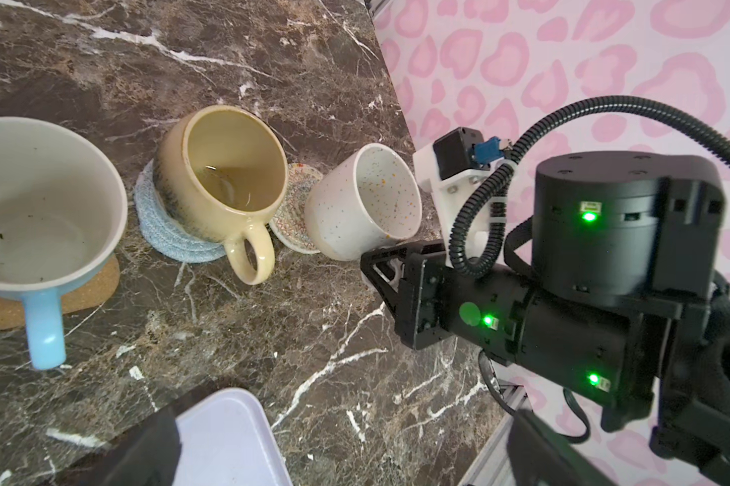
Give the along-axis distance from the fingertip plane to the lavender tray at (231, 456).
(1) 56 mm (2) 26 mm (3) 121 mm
(3) 121 mm
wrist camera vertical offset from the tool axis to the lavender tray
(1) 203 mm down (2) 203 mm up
(1) 203 mm down
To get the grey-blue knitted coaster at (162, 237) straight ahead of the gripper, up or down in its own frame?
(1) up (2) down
(2) down
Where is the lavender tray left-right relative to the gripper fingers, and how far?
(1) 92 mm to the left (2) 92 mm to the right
(1) 92 mm to the left
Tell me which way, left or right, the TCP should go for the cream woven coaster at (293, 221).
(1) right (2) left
(2) left
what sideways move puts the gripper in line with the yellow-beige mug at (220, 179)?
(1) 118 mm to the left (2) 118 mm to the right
(1) 118 mm to the left
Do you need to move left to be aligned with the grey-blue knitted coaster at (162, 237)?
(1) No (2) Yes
(2) Yes
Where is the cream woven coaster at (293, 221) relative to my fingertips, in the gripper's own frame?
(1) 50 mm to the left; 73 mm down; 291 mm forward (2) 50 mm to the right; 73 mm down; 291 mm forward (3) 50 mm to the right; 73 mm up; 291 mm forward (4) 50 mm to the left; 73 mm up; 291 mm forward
(1) 50 mm to the left; 73 mm down; 291 mm forward
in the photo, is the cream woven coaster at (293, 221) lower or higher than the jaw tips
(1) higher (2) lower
(1) higher
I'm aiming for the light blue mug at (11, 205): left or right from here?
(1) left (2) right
(1) left
